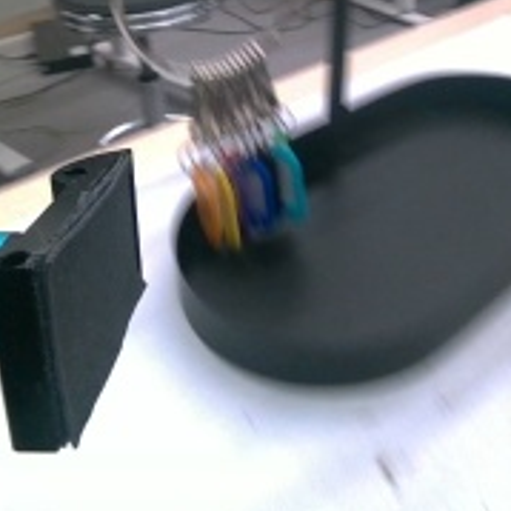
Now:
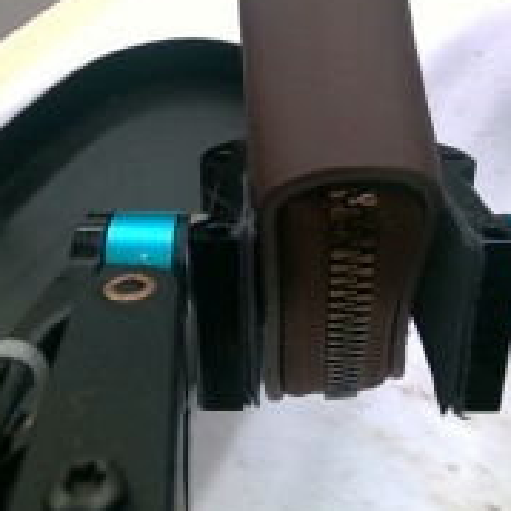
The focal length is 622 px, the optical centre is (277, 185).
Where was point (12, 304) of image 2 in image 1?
[346, 218]
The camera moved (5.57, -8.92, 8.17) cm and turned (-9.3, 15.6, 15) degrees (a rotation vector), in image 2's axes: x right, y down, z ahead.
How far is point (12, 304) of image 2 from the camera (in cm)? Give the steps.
Same point in image 1: (346, 218)
Lens distortion: small
With the camera's turn undone = (346, 218) rotated by (9.3, -15.6, -15) degrees = (170, 120)
Shift in y = 120 - 304 = -184 px
Pixels from centre = 120 - 185 = -65 px
Depth = (focal length * move down - pixels from centre * move ahead) / shift = (622 * (-8.92) - (-65) * 8.17) / (-184) = (-5548.24 - (-531.05)) / (-184) = -5017.19 / (-184) = 27.3 cm
